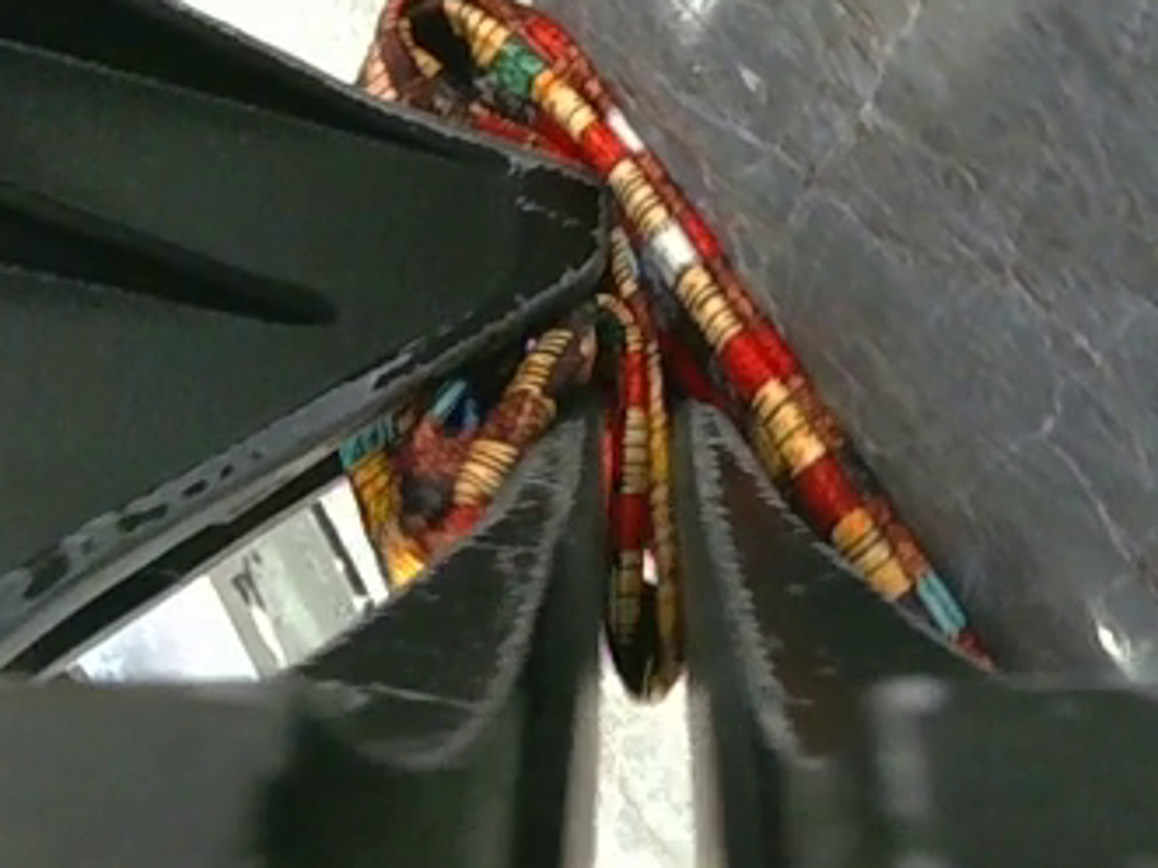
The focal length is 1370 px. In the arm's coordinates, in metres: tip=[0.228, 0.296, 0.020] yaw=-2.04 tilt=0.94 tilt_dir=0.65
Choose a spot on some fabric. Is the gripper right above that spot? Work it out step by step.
Fabric: pixel (463, 50)
Going straight down, the gripper lands at: (643, 435)
Gap right in the picture ≈ -0.033 m
Gap up in the picture ≈ 0.035 m
Picture right, in the arm's axes = (cos(yaw), sin(yaw)) = (cos(-2.04), sin(-2.04)) = (-0.452, -0.892)
Picture up, in the arm's axes = (-sin(yaw), cos(yaw)) = (0.892, -0.452)
Move = gap right · picture right + gap up · picture up = -0.033 · (-0.452, -0.892) + 0.035 · (0.892, -0.452) = (0.046, 0.014) m
Target = tip + move = (0.228, 0.296) + (0.046, 0.014) = (0.274, 0.310) m
Distance to move = √(0.046² + 0.014²) = 0.048 m
Lined up (within 0.02 m)? 0.048 ≥ 0.02, so no
